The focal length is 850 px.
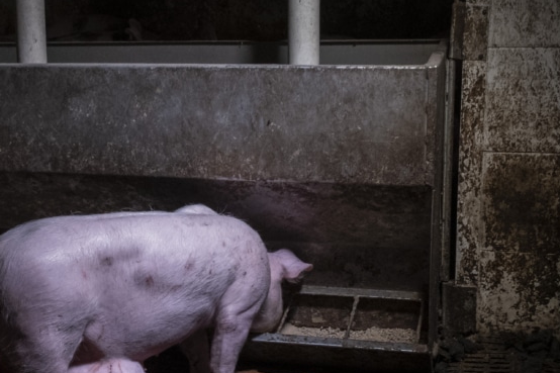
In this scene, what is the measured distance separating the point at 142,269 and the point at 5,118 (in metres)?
1.32

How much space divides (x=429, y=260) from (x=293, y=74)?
1.15m

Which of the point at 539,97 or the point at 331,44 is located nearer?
the point at 539,97

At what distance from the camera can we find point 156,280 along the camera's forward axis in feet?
11.7

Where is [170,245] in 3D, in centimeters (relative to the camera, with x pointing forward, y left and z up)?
(364, 47, -25)

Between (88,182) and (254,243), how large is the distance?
0.95 metres

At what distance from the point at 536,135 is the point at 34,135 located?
2.57m

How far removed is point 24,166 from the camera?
4.34 metres

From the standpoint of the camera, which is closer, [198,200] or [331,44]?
[198,200]

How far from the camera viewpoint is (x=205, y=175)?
4174 millimetres

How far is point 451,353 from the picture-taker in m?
4.44

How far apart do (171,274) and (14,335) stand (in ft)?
2.31

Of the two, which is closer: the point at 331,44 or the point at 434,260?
the point at 434,260

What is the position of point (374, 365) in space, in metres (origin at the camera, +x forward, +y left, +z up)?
(4.25, -0.48, -0.90)

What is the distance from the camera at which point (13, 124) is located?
4311 mm

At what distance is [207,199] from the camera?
4316 mm

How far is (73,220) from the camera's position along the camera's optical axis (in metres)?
3.53

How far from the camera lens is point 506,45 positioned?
4367 mm

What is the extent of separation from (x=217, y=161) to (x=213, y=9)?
2640 mm

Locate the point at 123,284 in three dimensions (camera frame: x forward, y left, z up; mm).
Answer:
(3467, 635, -400)

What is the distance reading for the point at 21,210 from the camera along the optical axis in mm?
4604
